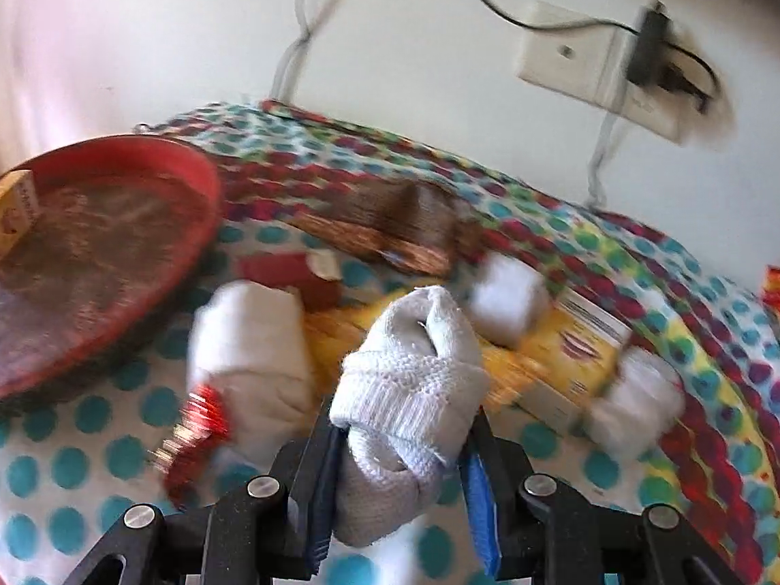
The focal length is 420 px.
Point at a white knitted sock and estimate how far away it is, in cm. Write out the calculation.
Location: (411, 389)
Edges: (337, 390), (462, 445)
Span in pixels = sqrt((462 - 337)^2 + (445 - 390)^2) = 137 px
True span ≈ 3.3 cm
Depth = focal length * true span / span in pixels = 420 * 3.3 / 137 = 10.1 cm
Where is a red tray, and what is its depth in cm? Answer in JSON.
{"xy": [94, 248], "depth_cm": 27.0}
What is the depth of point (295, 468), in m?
0.087
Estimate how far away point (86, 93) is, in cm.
63.0
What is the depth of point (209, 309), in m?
0.190
